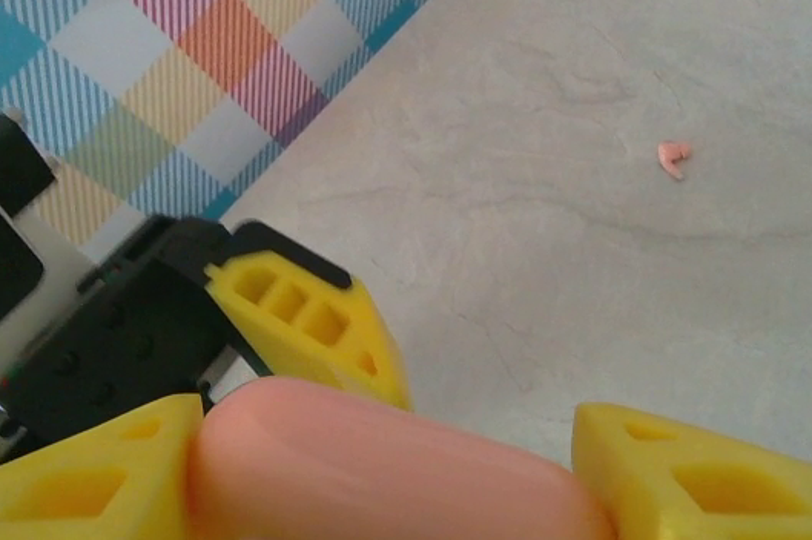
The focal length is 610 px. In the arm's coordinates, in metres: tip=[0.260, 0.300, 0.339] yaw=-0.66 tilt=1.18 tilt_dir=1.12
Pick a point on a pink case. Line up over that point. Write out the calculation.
Pink case: pixel (396, 496)
Spot straight below the gripper: (398, 435)
Error right in the picture ≈ 0.008 m
Error up in the picture ≈ -0.012 m
Picture right, in the arm's axes = (cos(yaw), sin(yaw)) = (cos(-0.66), sin(-0.66)) = (0.790, -0.613)
Picture up, in the arm's axes = (-sin(yaw), cos(yaw)) = (0.613, 0.790)
Move = error right × picture right + error up × picture up = 0.008 × (0.790, -0.613) + (-0.012) × (0.613, 0.790) = (-0.001, -0.014) m
Goal = tip + move = (0.260, 0.300) + (-0.001, -0.014) = (0.259, 0.286) m
Length of the move = √((-0.001)² + (-0.014)²) = 0.014 m
Lined up before the move (within 0.02 m)? 0.014 < 0.02, so yes
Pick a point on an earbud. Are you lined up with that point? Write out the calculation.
Earbud: pixel (674, 158)
Spot straight below the gripper: (398, 435)
Error right in the picture ≈ 0.079 m
Error up in the picture ≈ 0.283 m
Picture right, in the arm's axes = (cos(yaw), sin(yaw)) = (cos(-0.66), sin(-0.66)) = (0.790, -0.613)
Picture up, in the arm's axes = (-sin(yaw), cos(yaw)) = (0.613, 0.790)
Move = error right × picture right + error up × picture up = 0.079 × (0.790, -0.613) + 0.283 × (0.613, 0.790) = (0.236, 0.175) m
Goal = tip + move = (0.260, 0.300) + (0.236, 0.175) = (0.496, 0.475) m
Length of the move = √(0.236² + 0.175²) = 0.294 m
Lined up (within 0.02 m)? 0.294 ≥ 0.02, so no
